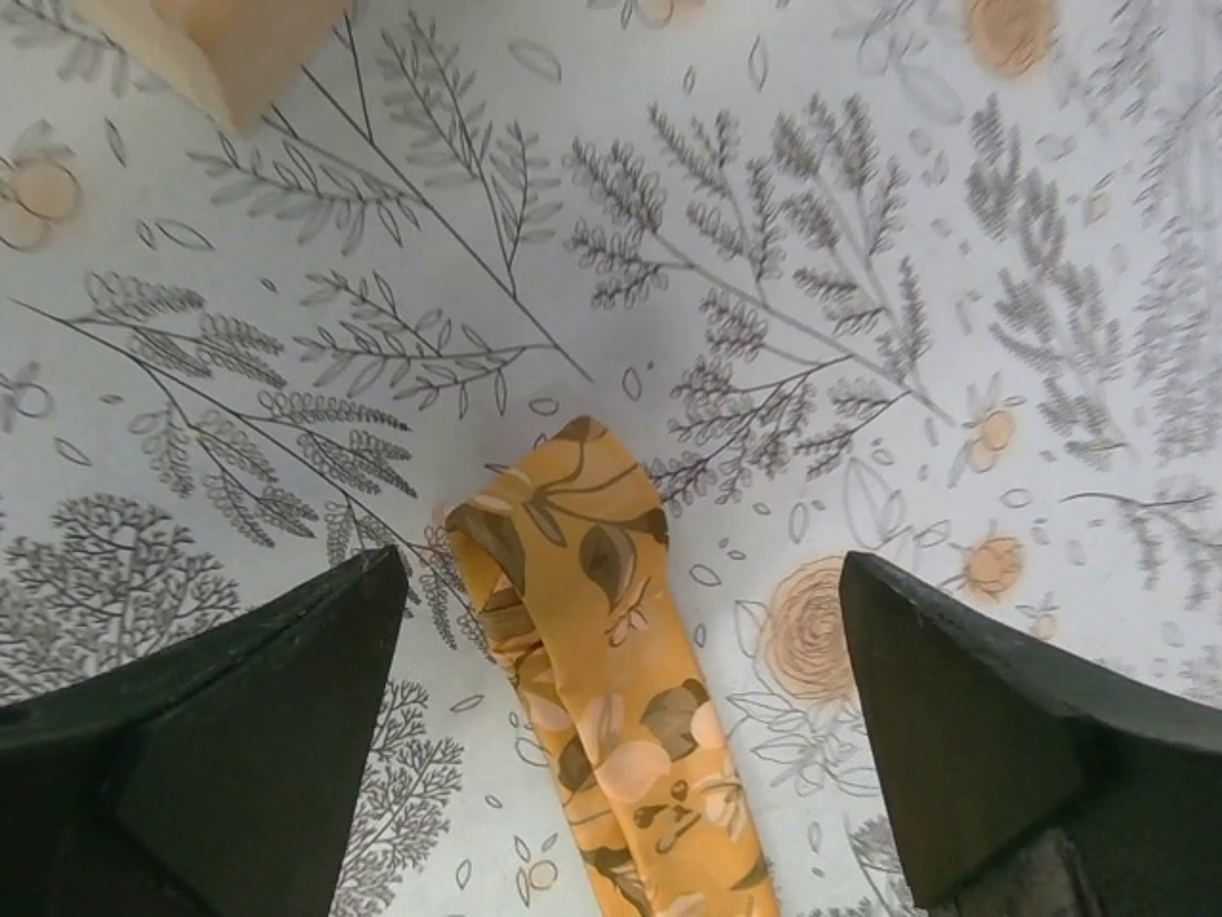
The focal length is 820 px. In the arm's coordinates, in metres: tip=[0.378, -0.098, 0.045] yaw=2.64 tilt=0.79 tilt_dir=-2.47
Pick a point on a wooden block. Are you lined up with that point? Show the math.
Wooden block: at (226, 48)
Going straight down, the gripper lands at: (603, 562)
Gap right in the image: about -0.059 m
Gap up in the image: about 0.081 m
Image right, in the arm's axes = (cos(yaw), sin(yaw)) = (cos(2.64), sin(2.64)) = (-0.877, 0.481)
Image up, in the arm's axes = (-sin(yaw), cos(yaw)) = (-0.481, -0.877)
Move = gap right * image right + gap up * image up = -0.059 * (-0.877, 0.481) + 0.081 * (-0.481, -0.877) = (0.013, -0.099) m
Target = tip + move = (0.378, -0.098) + (0.013, -0.099) = (0.391, -0.197) m
Distance to move = sqrt(0.013^2 + (-0.099)^2) = 0.100 m
Lined up (within 0.02 m)? 0.100 >= 0.02, so no
